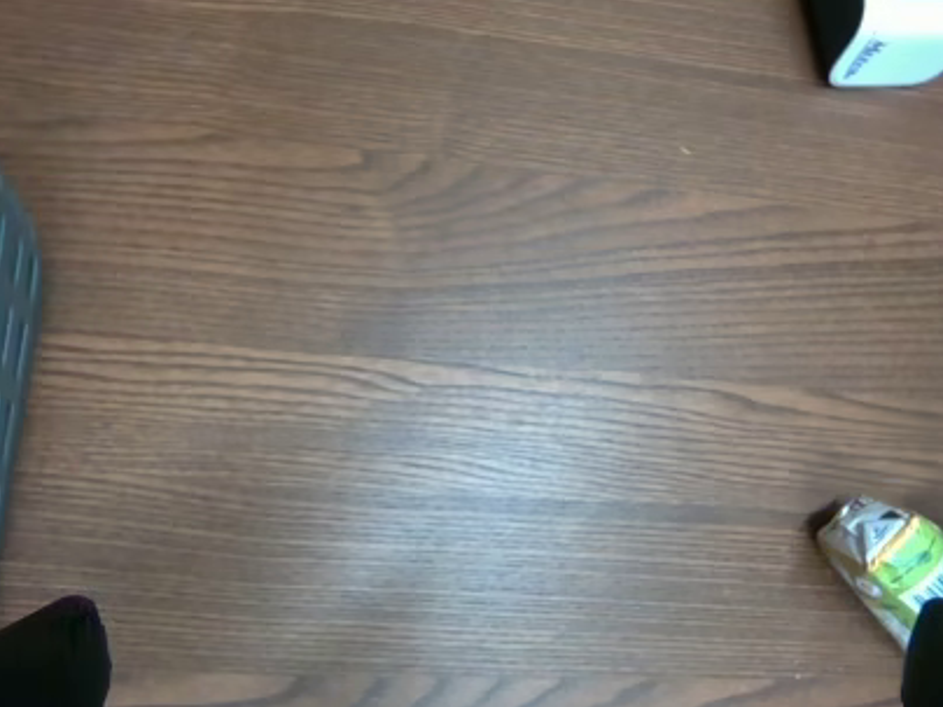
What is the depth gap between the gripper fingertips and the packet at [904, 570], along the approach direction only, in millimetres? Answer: Roughly 222 mm.
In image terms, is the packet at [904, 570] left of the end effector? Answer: no
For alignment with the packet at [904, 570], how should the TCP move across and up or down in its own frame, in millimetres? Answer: Right by 204 mm, down by 180 mm.
